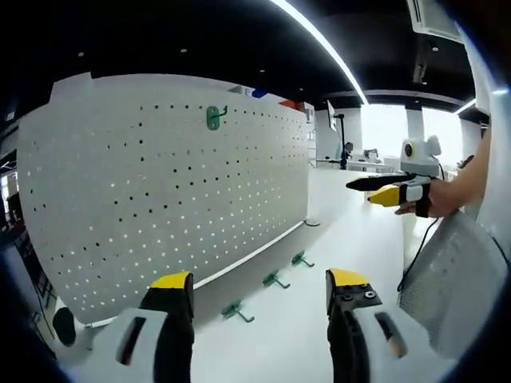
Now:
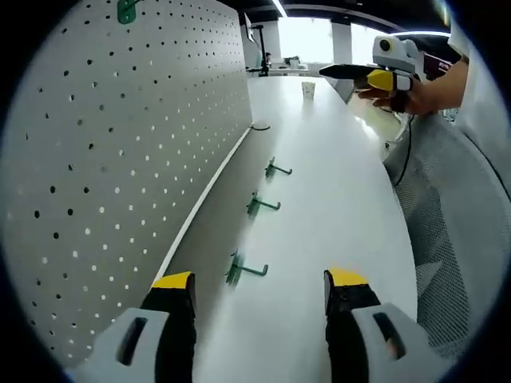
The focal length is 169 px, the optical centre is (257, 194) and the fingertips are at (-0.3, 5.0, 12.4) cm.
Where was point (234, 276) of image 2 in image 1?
[229, 314]
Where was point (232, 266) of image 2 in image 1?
[232, 307]
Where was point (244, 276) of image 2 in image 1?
[236, 317]
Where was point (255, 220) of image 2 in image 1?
[266, 289]
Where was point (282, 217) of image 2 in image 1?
[287, 295]
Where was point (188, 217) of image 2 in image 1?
[221, 270]
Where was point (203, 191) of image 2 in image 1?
[240, 259]
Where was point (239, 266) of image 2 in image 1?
[236, 310]
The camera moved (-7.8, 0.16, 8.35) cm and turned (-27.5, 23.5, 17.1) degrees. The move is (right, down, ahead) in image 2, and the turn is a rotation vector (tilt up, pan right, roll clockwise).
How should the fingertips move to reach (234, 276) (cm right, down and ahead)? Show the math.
Same point in image 1: (229, 314)
Lens distortion: too large to triangulate
Estimated depth ≈ 18.4 cm
Right of the camera ≈ -2.8 cm
Down from the camera ≈ 9.7 cm
From the fingertips = (right, down, depth) − fingertips = (-2.8, 9.7, 18.4) − (-0.3, 5.0, 12.4) = (-2.5, 4.7, 6.0) cm
Would closing now pinch that exact spot? no
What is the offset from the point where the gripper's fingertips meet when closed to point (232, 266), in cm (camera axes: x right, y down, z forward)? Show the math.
Same point in image 1: (232, 307)
Lens distortion: too large to triangulate
Estimated depth ≈ 18.4 cm
Right of the camera ≈ -2.9 cm
Down from the camera ≈ 8.4 cm
From the fingertips = (right, down, depth) − fingertips = (-2.9, 8.4, 18.4) − (-0.3, 5.0, 12.4) = (-2.6, 3.4, 6.0) cm
Would closing now pinch that exact spot? no
